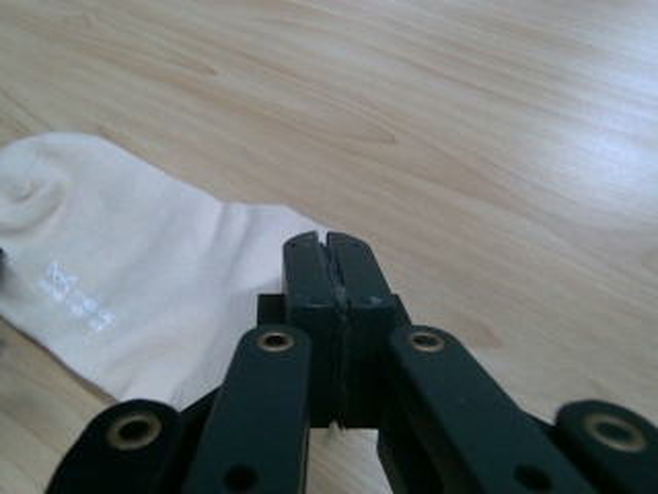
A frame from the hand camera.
**Question:** Which is the more faraway one, the sock at (x=118, y=278) or the surface at (x=439, y=171)?
**Answer:** The surface at (x=439, y=171) is the more distant one.

**Question:** Which is the more faraway one, the surface at (x=332, y=56) or the surface at (x=593, y=377)?
**Answer:** The surface at (x=332, y=56) is the more distant one.

**Question:** Which is the more faraway one, the surface at (x=387, y=260) or the surface at (x=99, y=91)?
**Answer:** The surface at (x=99, y=91) is the more distant one.

